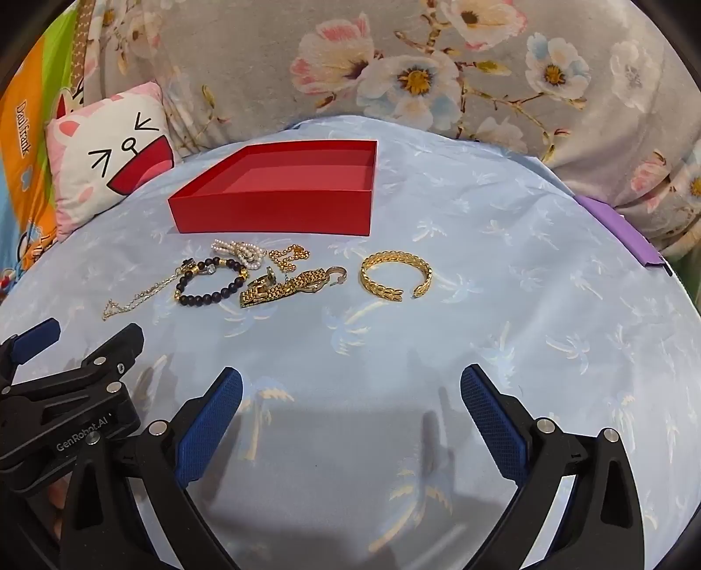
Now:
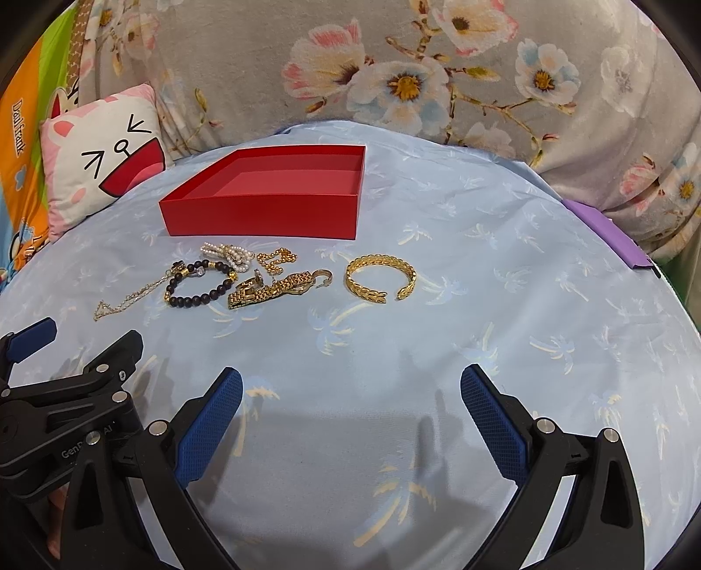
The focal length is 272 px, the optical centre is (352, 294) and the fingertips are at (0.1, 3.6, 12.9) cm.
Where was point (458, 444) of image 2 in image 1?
[471, 444]
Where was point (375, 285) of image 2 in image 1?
[391, 282]
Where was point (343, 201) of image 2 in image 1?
[356, 197]
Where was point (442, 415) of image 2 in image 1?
[447, 414]
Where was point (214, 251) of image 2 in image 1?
[225, 248]
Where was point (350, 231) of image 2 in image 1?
[364, 227]
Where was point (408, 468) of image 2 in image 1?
[426, 471]
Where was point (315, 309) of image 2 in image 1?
[329, 307]
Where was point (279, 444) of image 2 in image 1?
[292, 447]
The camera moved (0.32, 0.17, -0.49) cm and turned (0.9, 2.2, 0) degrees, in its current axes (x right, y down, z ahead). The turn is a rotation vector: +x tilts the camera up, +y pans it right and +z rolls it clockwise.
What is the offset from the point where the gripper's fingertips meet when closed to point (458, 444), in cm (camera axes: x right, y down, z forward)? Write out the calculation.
In image 1: (471, 444)
Lens distortion: too large to triangulate
Depth ≈ 12.4 cm
Right of the camera ≈ 5.8 cm
Down from the camera ≈ 8.2 cm
From the fingertips = (right, down, depth) - fingertips = (5.8, 8.2, 12.4) - (0.1, 3.6, 12.9) = (5.7, 4.6, -0.5) cm
Would closing now pinch that exact spot? no
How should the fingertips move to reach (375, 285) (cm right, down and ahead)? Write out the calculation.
In image 1: (391, 282)
Lens distortion: small
With the camera's turn undone = (391, 282) rotated by (-0.9, -2.2, 0) degrees = (380, 286)
Shift in x = 380 - 375 = 5 px, too small to triangulate
Depth ≈ 22.3 cm
Right of the camera = (x - centre x) · depth / focal length = (375 - 352) · 22.3 / 272 = 1.9 cm
Down from the camera = (y - centre y) · depth / focal length = (285 - 294) · 22.3 / 272 = -0.7 cm
From the fingertips = (right, down, depth) - fingertips = (1.9, -0.7, 22.3) - (0.1, 3.6, 12.9) = (1.8, -4.3, 9.4) cm
Would closing now pinch that exact spot? no
